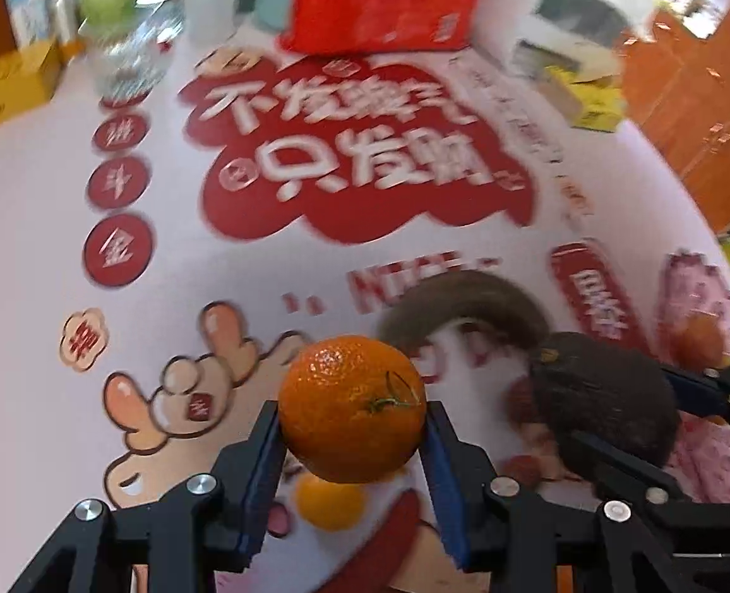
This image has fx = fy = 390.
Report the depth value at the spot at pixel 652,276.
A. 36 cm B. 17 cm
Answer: A.
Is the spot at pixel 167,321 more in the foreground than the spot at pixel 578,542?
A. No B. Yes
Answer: A.
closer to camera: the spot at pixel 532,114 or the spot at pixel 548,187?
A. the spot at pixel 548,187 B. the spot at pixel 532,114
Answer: A.
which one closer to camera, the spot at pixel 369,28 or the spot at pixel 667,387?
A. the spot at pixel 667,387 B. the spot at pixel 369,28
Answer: A.
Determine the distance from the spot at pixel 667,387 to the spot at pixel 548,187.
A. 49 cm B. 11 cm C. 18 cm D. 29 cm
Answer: D.
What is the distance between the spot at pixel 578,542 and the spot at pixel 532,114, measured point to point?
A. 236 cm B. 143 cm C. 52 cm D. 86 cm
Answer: C.
